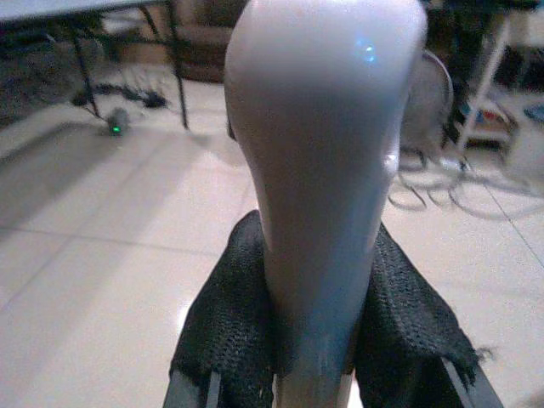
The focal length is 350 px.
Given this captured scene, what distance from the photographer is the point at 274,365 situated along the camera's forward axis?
66 mm

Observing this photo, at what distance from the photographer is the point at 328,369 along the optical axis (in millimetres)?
64

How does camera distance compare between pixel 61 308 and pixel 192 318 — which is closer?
pixel 192 318

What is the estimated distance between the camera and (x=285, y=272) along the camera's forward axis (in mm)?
61

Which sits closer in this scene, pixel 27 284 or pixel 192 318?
pixel 192 318

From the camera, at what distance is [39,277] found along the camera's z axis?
0.939 metres

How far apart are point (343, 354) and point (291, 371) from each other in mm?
11

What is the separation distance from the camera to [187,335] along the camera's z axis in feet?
0.201

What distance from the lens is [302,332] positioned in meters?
0.062

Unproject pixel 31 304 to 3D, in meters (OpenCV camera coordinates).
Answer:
(-0.612, 0.249, 0.871)

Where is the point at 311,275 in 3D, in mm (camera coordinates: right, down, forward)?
(6, 12, 59)

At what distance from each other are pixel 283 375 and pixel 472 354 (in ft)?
0.115

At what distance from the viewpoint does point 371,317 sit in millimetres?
63

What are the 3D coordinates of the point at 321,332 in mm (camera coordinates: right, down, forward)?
(8, 22, 60)

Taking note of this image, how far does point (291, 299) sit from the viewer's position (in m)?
0.062

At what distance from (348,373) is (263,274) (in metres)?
0.028

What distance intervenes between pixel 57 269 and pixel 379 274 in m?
1.100

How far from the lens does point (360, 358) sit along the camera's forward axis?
63 millimetres

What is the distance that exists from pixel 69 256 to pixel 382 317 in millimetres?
1131
